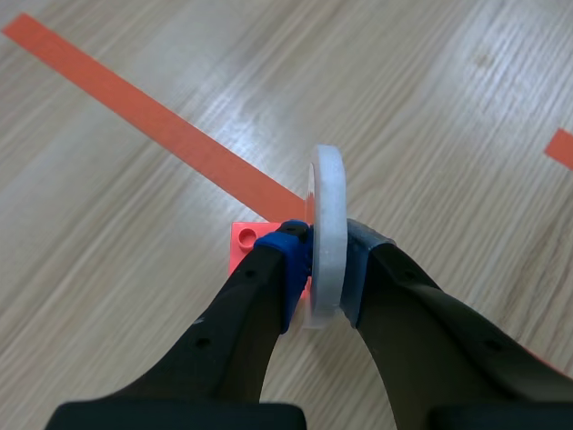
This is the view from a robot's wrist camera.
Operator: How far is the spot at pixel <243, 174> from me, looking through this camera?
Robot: Somewhere near 19.3 cm.
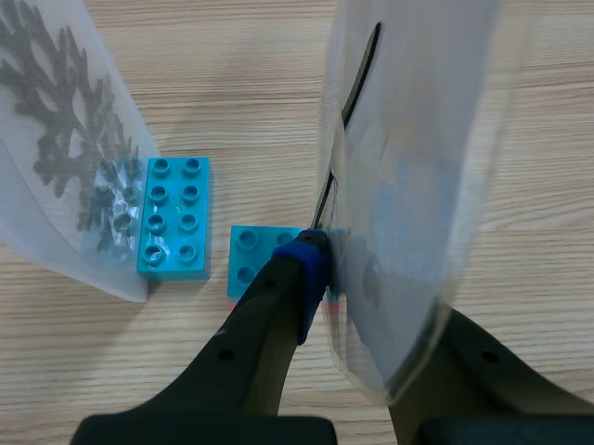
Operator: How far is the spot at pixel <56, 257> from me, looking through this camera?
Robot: Somewhere near 10.9 cm.
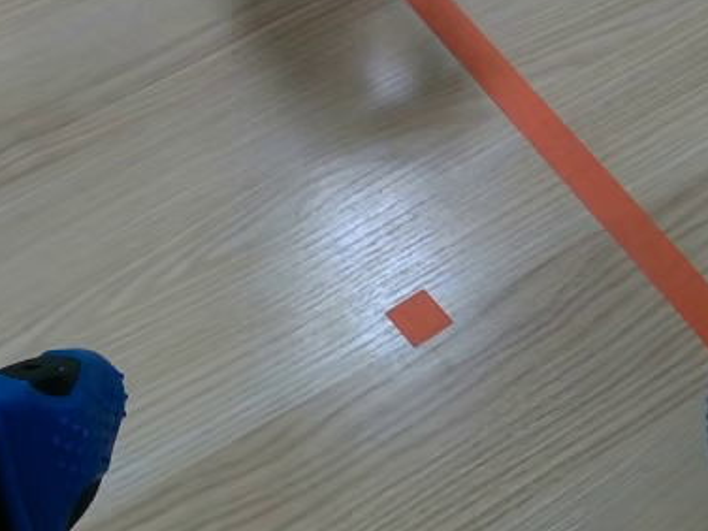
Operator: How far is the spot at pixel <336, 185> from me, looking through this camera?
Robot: Somewhere near 33.5 cm.
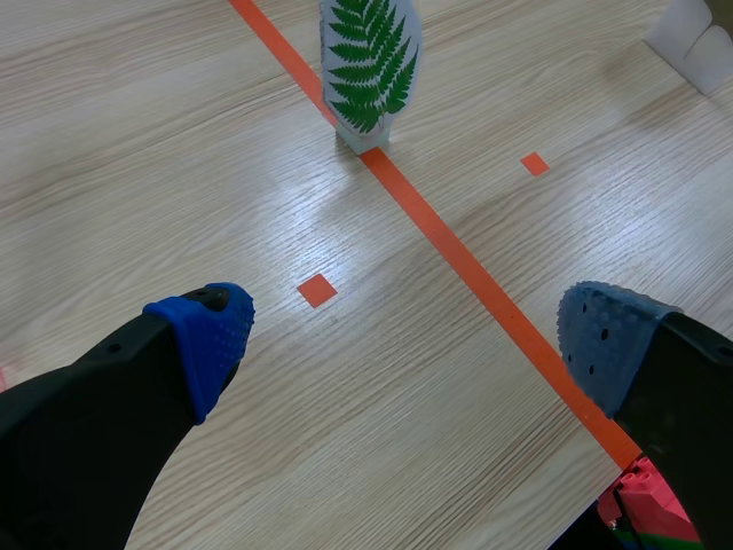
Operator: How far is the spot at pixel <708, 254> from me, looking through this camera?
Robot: Somewhere near 35.9 cm.
